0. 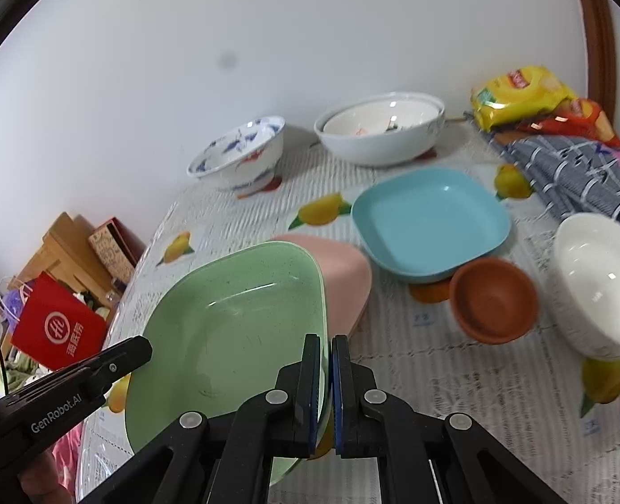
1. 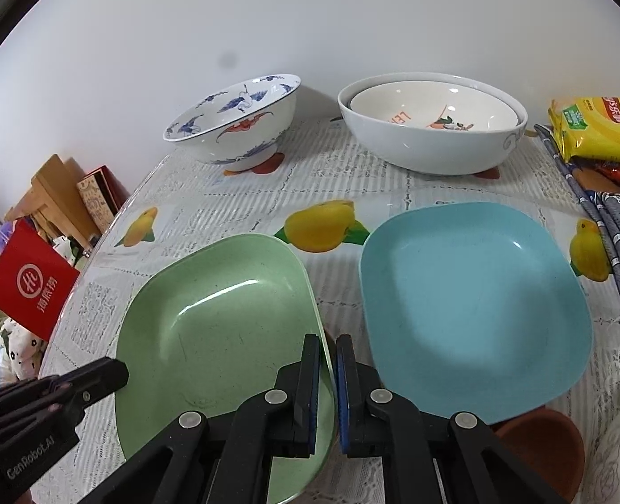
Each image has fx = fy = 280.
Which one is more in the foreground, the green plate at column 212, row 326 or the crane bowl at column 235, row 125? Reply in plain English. The green plate is closer to the camera.
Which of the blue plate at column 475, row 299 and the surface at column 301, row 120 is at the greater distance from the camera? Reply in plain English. the surface at column 301, row 120
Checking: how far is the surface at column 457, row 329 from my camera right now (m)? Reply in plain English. About 0.144m.
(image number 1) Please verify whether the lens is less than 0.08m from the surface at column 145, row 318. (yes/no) no
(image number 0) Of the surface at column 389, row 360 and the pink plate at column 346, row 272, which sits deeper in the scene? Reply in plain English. The pink plate at column 346, row 272, it's more distant.
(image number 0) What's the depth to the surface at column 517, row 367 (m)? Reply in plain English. Around 0.145m.
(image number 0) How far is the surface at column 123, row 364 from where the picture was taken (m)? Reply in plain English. 0.130m from the camera.
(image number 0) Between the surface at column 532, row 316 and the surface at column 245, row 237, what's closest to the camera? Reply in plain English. The surface at column 532, row 316 is closest.
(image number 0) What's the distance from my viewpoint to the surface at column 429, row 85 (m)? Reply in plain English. The depth is 0.401m.
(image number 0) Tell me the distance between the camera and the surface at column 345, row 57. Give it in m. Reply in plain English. Its depth is about 0.388m.
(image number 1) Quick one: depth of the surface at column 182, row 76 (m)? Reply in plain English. Looks like 0.362m.
